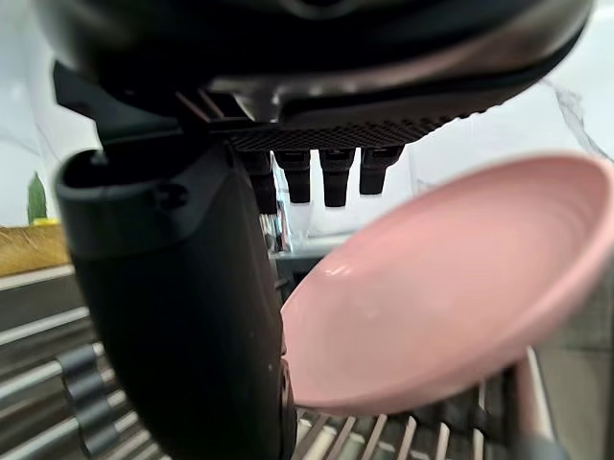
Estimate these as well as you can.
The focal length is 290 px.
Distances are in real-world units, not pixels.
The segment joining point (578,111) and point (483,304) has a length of 12.2 inches.
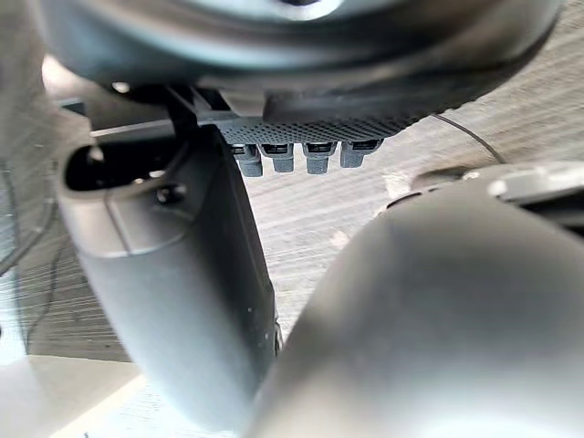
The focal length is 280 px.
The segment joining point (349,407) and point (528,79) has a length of 25.6 inches.
